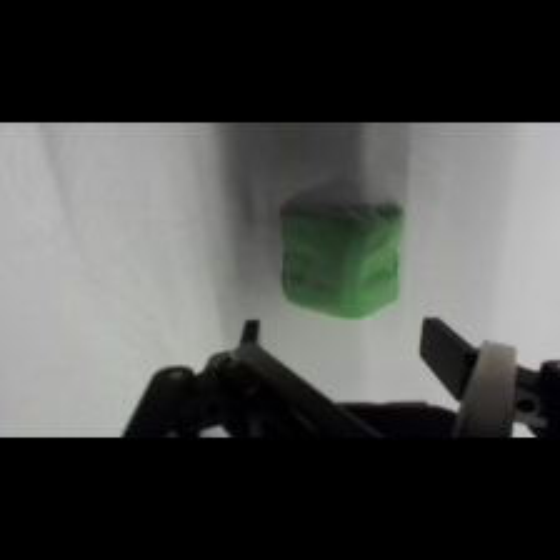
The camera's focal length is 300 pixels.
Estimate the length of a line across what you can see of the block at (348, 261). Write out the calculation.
True size ≈ 9.3 cm
Edges: (284, 263), (399, 260)
Apparent size = √((399 - 284)² + (263 - 260)²) = 115 px
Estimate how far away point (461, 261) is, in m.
0.260
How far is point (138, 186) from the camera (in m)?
0.229
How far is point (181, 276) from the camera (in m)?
0.252
